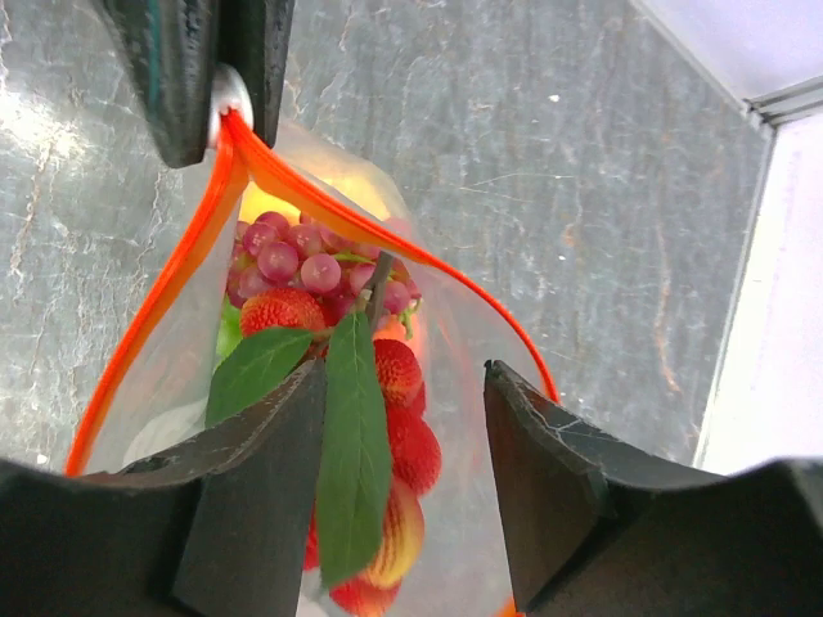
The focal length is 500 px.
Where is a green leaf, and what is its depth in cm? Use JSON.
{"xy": [355, 462], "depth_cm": 14.9}
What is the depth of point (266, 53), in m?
0.09
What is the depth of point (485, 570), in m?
0.41
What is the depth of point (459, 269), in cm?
40.1
